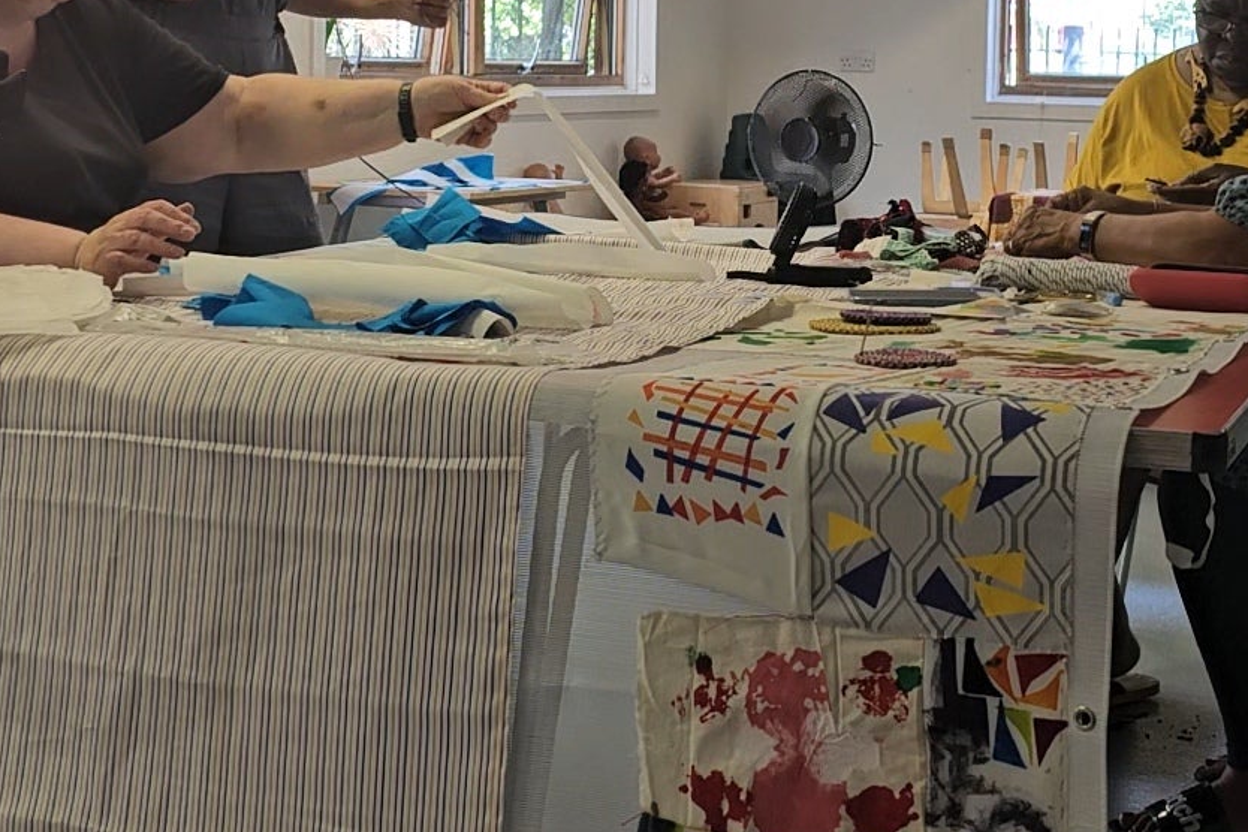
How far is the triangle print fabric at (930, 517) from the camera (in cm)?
184.8
